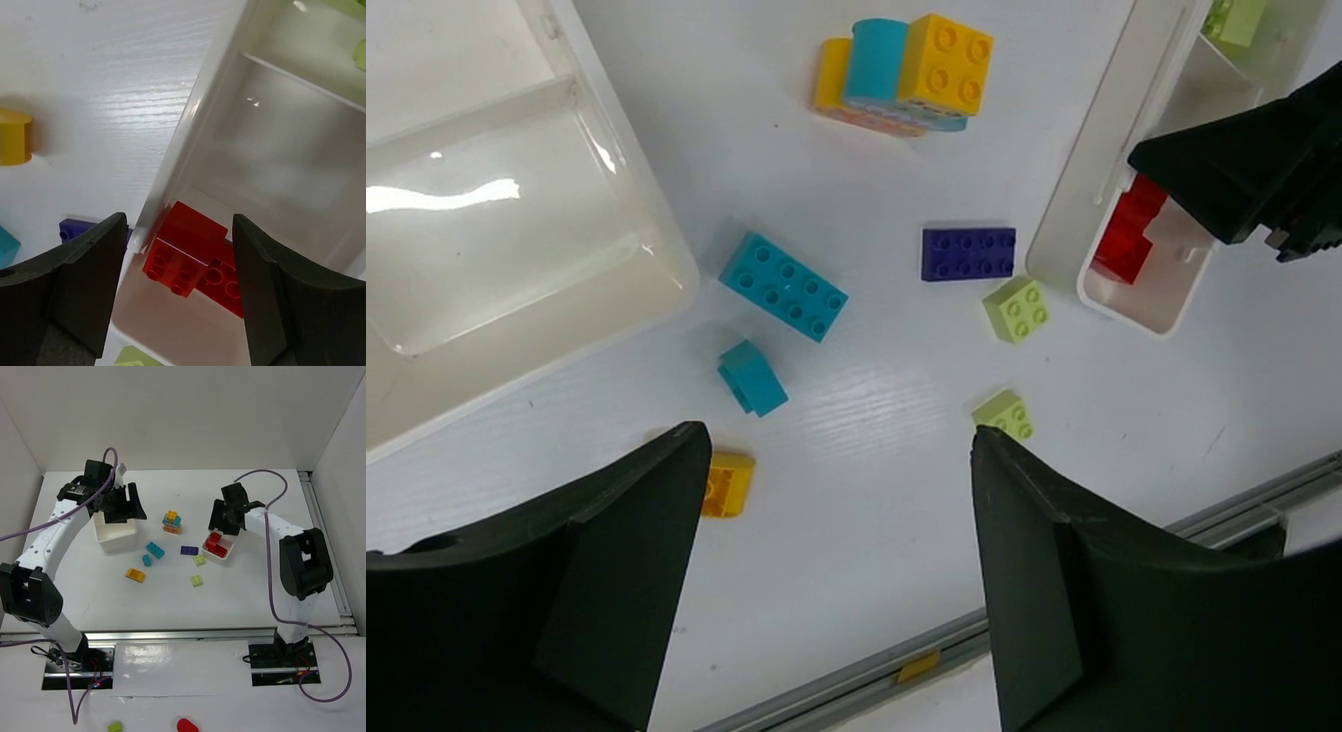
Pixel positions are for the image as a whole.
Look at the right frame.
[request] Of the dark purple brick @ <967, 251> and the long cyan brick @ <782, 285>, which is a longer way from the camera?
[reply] The dark purple brick
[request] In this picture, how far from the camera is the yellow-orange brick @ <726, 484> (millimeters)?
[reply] 337 millimeters
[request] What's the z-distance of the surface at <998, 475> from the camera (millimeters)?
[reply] 113 millimeters
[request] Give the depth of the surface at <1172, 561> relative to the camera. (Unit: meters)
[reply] 0.064 meters
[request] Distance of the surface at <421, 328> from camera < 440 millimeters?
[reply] Yep
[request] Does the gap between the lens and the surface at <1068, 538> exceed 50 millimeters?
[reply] Yep
